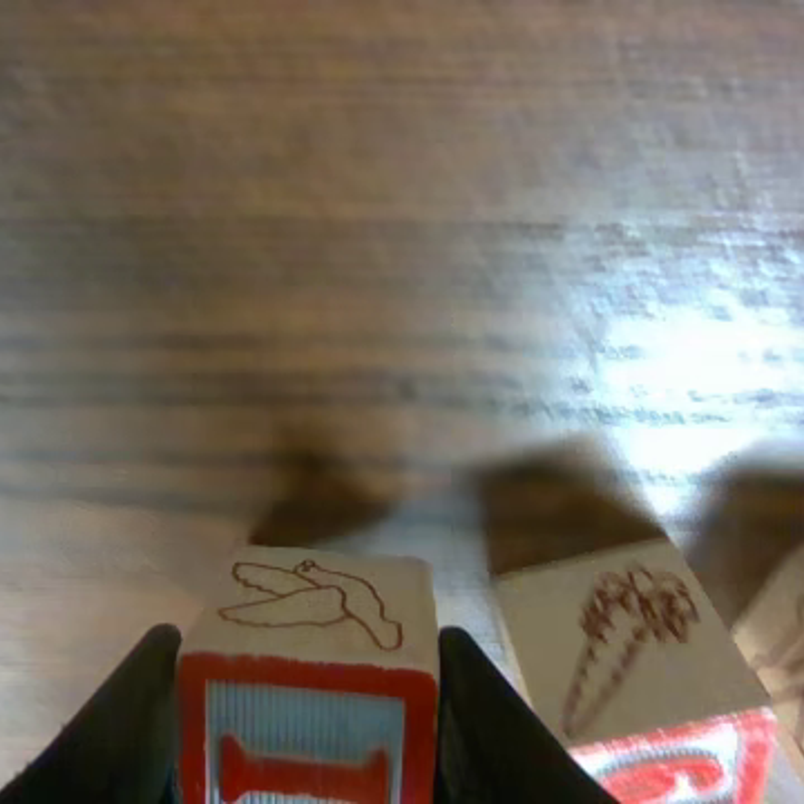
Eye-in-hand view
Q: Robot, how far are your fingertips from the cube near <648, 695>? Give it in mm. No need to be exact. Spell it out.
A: forty-eight millimetres
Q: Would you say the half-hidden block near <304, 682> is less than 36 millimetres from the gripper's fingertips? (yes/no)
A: yes
